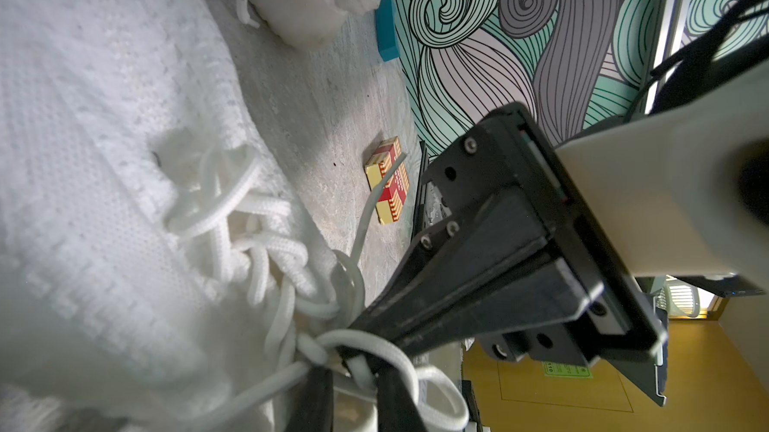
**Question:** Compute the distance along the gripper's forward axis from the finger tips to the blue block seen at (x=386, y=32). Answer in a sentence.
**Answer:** In the pointing direction, the distance still to close between the jaws and the blue block seen at (x=386, y=32) is 41.6cm.

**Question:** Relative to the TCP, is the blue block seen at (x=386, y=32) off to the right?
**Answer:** yes

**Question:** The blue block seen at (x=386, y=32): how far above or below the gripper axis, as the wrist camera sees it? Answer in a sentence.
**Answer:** The TCP, moving up or down in the tool frame to center on the blue block seen at (x=386, y=32), needs to go 12.3cm up.

